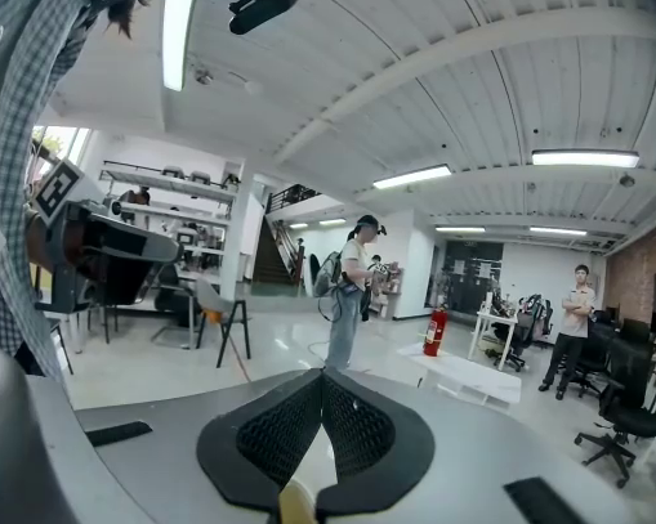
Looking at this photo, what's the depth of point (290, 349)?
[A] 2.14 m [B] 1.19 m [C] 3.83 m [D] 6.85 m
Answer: A
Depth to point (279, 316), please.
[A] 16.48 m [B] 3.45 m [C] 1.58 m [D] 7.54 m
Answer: B
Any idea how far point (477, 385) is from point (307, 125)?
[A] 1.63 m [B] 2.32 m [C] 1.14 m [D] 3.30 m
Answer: D
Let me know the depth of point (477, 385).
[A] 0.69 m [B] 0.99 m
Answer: B
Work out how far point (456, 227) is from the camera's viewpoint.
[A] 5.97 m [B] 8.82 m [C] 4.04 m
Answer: C
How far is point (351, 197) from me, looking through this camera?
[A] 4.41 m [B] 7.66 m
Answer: A
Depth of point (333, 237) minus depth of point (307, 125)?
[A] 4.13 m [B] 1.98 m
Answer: A
